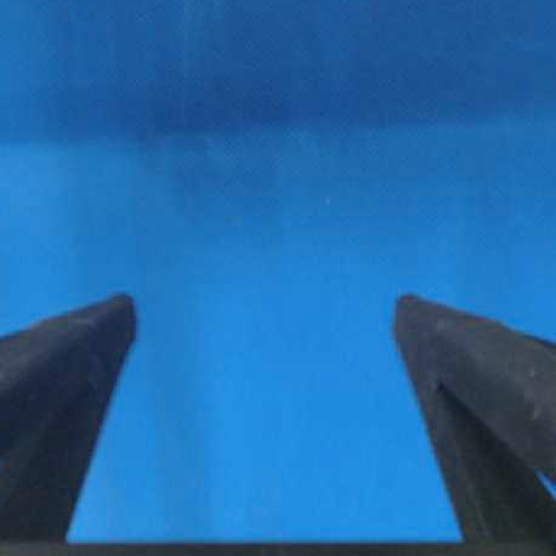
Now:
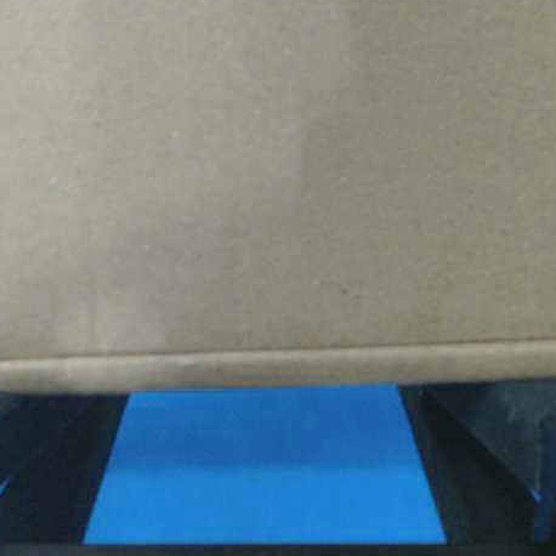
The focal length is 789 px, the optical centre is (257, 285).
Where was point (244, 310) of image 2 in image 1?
out of view
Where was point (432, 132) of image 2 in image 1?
out of view
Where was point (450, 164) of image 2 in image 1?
out of view
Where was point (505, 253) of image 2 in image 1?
out of view
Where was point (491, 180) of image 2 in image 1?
out of view
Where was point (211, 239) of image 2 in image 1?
out of view
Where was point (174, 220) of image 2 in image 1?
out of view
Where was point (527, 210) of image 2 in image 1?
out of view
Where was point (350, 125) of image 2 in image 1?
out of view
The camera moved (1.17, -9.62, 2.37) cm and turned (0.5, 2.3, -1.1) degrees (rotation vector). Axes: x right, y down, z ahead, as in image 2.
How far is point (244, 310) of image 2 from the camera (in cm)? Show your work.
Same point in image 1: out of view, so can't triangulate
Estimated depth ≈ 9.3 cm
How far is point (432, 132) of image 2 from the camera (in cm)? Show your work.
Same point in image 1: out of view, so can't triangulate
Estimated depth ≈ 8.3 cm
